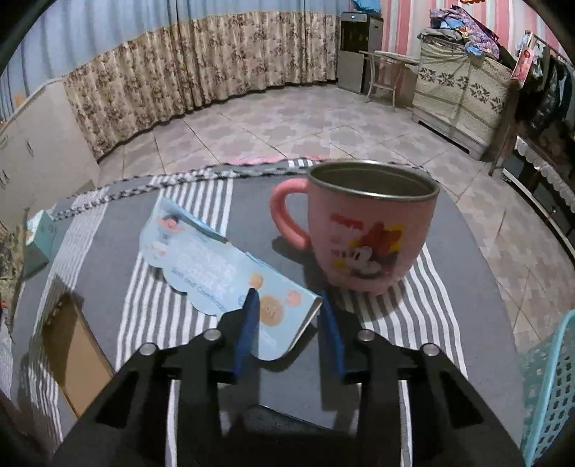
For this image, determine the depth of the spot at pixel (440, 109). Measure in cm. Round it. Don't use digits.
one hundred twenty-six centimetres

Let me check the distance from the spot at pixel (267, 59) to the spot at pixel (440, 109). Measure in cm. Round it. Don't use digits.
one hundred seventy-four centimetres

Could you estimate how far the spot at pixel (267, 59) is from the camera (cm)? Round it. Don't use digits.
one hundred seventy-seven centimetres

Could you estimate how far the spot at pixel (158, 141) is from the camera (cm)? Round it. Don't use digits.
one hundred forty-three centimetres

What's the range from the camera to the spot at pixel (345, 332) (cm)? Round it. Don't use digits.
eight centimetres

i need the depth for the spot at pixel (242, 316)
Measure in cm. Round it. Don't use digits.
nine centimetres

In this picture, how far from the camera is the spot at pixel (329, 137) (cm)? Round it. Don't use digits.
one hundred twenty-eight centimetres

